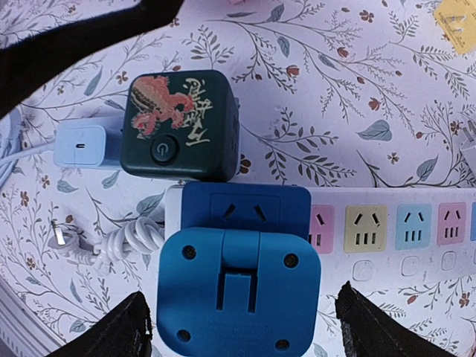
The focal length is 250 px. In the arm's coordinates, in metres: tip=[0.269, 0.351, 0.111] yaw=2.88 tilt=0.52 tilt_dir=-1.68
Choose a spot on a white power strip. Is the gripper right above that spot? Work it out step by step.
White power strip: at (394, 267)
Spot straight below the gripper: (242, 306)
Gap right in the image: about 0.108 m
Gap up in the image: about -0.013 m (measured parallel to the ground, though from here the point appears above the landing spot)
Image right, in the arm's axes = (cos(yaw), sin(yaw)) = (cos(2.88), sin(2.88)) = (-0.966, 0.259)
Image up, in the arm's axes = (-sin(yaw), cos(yaw)) = (-0.259, -0.966)
Move = gap right * image right + gap up * image up = 0.108 * (-0.966, 0.259) + (-0.013) * (-0.259, -0.966) = (-0.101, 0.041) m
Target = tip + move = (0.269, 0.351) + (-0.101, 0.041) = (0.168, 0.392) m
Length of the move = sqrt((-0.101)^2 + 0.041^2) = 0.109 m
Lined up (within 0.02 m)? 0.109 >= 0.02, so no
